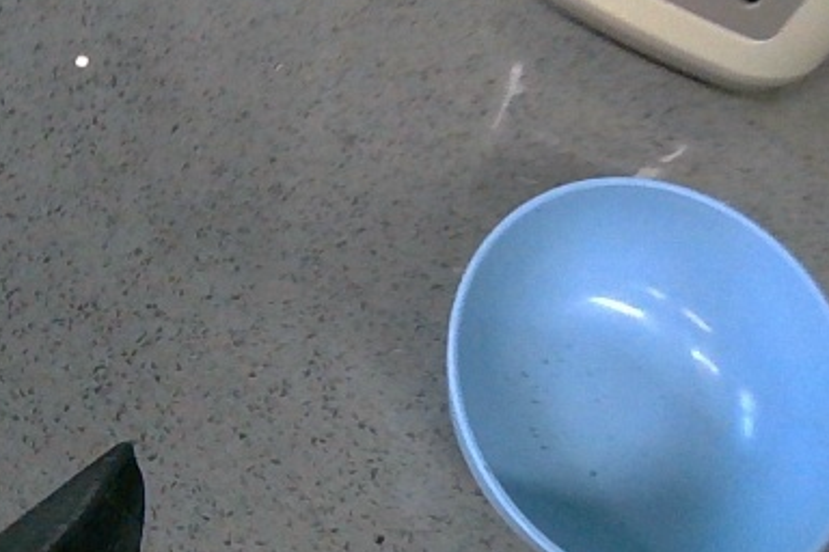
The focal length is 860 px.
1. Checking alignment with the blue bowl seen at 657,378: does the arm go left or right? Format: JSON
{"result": "right"}
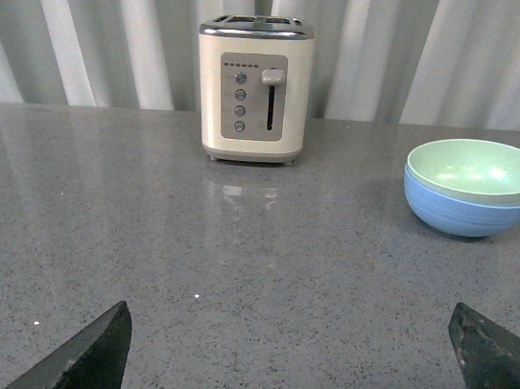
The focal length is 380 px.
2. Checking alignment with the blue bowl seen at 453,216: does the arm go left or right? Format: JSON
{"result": "right"}
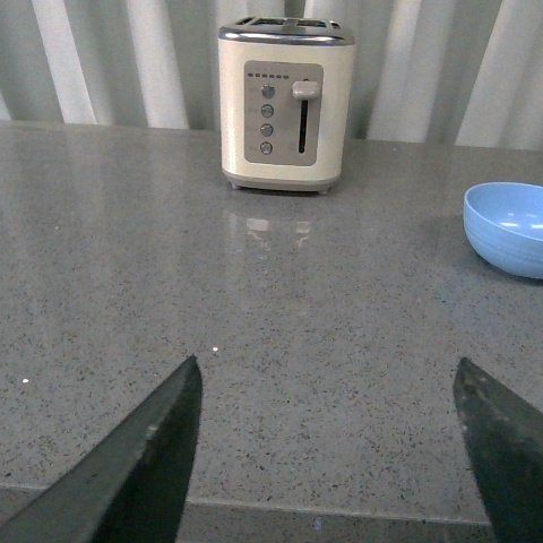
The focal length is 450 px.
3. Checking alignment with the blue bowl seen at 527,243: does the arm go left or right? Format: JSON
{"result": "right"}
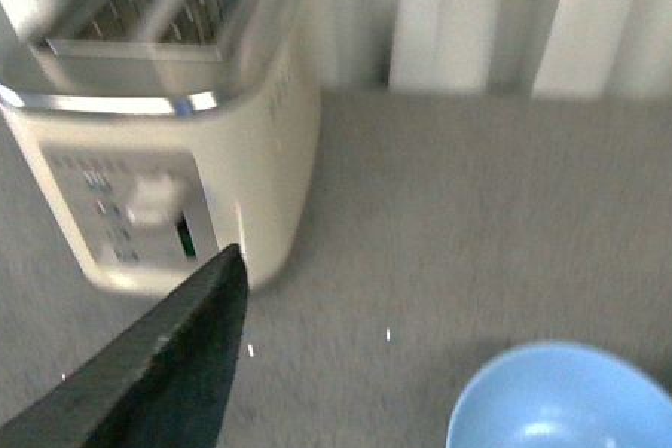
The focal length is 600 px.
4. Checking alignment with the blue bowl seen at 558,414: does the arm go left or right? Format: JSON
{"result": "right"}
